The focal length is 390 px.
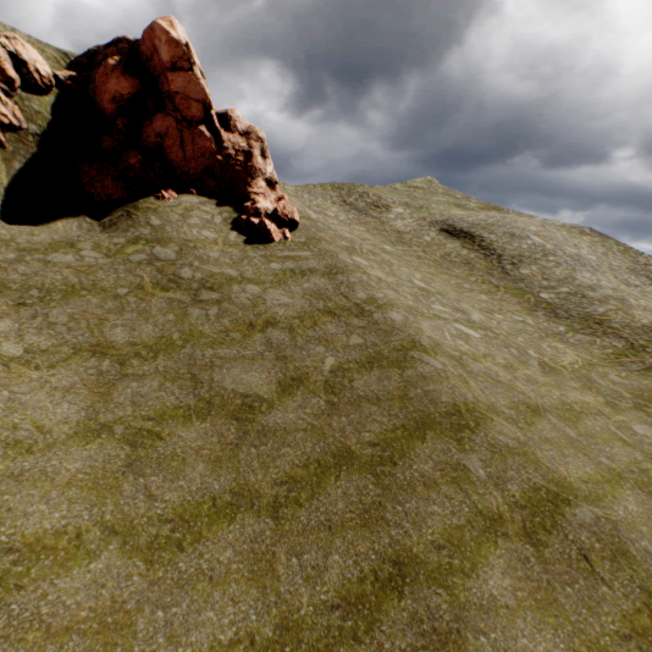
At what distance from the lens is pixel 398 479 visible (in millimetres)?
10874

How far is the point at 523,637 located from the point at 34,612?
995cm

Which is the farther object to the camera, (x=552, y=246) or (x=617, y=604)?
(x=552, y=246)

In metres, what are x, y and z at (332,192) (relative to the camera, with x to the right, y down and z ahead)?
(0.72, -16.32, 49.24)

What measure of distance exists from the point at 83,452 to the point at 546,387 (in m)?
17.8

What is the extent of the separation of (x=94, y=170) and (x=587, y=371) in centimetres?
2763

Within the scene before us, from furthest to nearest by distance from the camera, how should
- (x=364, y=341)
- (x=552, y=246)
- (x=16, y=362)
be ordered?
1. (x=552, y=246)
2. (x=364, y=341)
3. (x=16, y=362)

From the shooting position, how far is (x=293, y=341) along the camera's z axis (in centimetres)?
1482

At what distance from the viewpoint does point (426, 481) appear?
10921 mm

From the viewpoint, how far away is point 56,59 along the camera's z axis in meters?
22.2

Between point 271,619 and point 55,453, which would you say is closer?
point 271,619

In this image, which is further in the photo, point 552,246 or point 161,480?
point 552,246

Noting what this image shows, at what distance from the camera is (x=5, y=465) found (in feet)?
28.4

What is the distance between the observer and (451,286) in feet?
93.6

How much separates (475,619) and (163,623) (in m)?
6.59

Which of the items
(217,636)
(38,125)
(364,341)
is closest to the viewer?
(217,636)

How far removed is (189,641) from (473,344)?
1553 cm

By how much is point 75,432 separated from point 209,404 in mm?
3654

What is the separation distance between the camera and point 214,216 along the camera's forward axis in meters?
21.5

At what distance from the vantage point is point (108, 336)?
13.2 m

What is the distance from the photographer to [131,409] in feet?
36.9

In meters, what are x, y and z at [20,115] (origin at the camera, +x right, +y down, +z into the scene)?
(-14.71, -10.07, 18.75)

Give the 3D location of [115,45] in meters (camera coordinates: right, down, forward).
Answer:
(-11.50, -15.18, 21.72)
